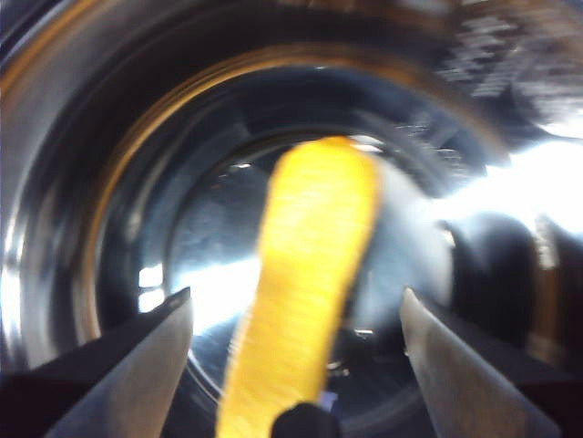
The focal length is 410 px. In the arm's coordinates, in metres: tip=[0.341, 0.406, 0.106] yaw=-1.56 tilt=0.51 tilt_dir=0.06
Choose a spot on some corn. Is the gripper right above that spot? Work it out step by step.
Corn: pixel (305, 284)
Going straight down, the gripper lands at: (298, 297)
Offset right in the image ~ 0.003 m
Offset up in the image ~ 0.004 m
Image right, in the arm's axes = (cos(yaw), sin(yaw)) = (cos(-1.56), sin(-1.56)) = (0.011, -1.000)
Image up, in the arm's axes = (-sin(yaw), cos(yaw)) = (1.000, 0.011)
Move = offset right * image right + offset up * image up = 0.003 * (0.011, -1.000) + 0.004 * (1.000, 0.011) = (0.004, -0.003) m
New position = tip + move = (0.341, 0.406) + (0.004, -0.003) = (0.345, 0.403) m
Distance to move = sqrt(0.004**2 + (-0.003)**2) = 0.005 m
Lined up (within 0.02 m)? 0.005 < 0.02, so yes
